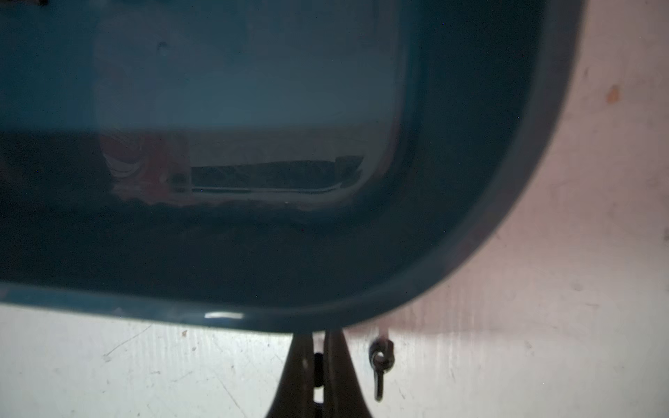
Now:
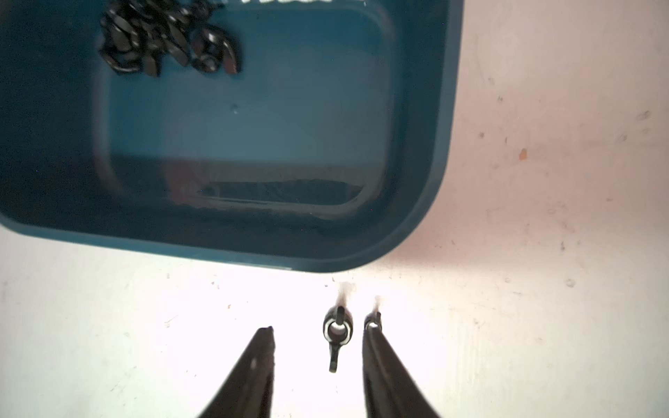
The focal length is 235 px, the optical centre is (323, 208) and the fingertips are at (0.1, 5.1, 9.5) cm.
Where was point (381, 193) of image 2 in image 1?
[393, 164]
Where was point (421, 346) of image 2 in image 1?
[449, 380]
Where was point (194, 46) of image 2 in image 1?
out of view
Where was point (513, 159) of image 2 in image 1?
[596, 102]
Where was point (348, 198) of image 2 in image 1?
[340, 177]
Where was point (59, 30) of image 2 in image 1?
out of view
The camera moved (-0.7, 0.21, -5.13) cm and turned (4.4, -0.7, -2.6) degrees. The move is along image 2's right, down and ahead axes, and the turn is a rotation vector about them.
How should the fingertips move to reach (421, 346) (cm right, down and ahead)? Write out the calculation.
In image 1: (449, 380)
Lens distortion: small
With the camera's turn undone = (449, 380) rotated by (-4.4, 0.7, 2.6) degrees = (452, 417)
Shift in y = 417 - 346 = 71 px
Pixels from centre = 417 - 208 = 209 px
Depth = (focal length * move down - pixels from centre * move ahead) / shift = (235 * 0.21 - 209 * (-5.13)) / 71 = (49.35 - (-1072.17)) / 71 = 1121.52 / 71 = 15.8 cm
Right of the camera ~ 6.7 cm
Down from the camera ~ 8.6 cm
From the fingertips = (right, down, depth) - fingertips = (6.7, 8.6, 15.8) - (0.1, 5.1, 9.5) = (6.6, 3.5, 6.3) cm
Between the fingers? no
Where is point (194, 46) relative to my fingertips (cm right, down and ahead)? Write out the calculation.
In image 1: out of view, so can't triangulate
Depth ~ 16.8 cm
Right of the camera ~ -9.2 cm
Down from the camera ~ -10.9 cm
From the fingertips = (right, down, depth) - fingertips = (-9.2, -10.9, 16.8) - (0.1, 5.1, 9.5) = (-9.3, -16.0, 7.3) cm
Between the fingers? no
